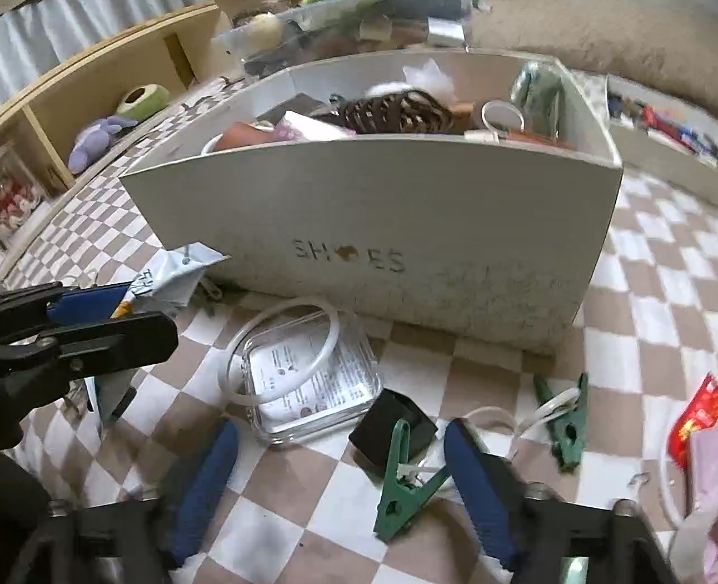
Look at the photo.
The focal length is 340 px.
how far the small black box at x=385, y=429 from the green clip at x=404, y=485 2.6 cm
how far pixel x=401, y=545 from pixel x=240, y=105 38.2 cm
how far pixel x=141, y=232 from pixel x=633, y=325 48.8 cm
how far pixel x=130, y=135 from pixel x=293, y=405 83.6 cm
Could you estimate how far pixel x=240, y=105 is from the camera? 30.3 cm
